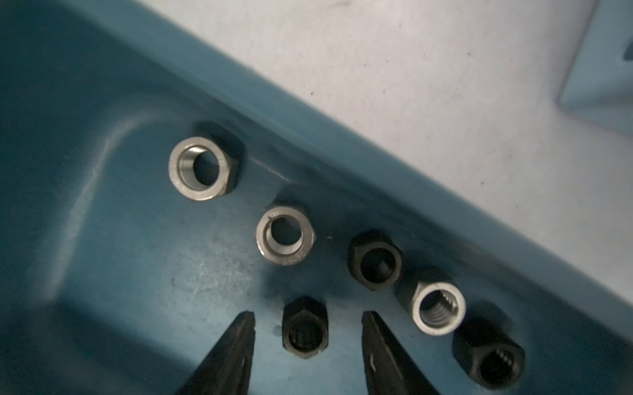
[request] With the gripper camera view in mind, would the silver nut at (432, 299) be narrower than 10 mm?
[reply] No
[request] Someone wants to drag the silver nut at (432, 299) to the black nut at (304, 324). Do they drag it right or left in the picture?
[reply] Left
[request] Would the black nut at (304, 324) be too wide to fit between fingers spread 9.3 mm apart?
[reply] Yes
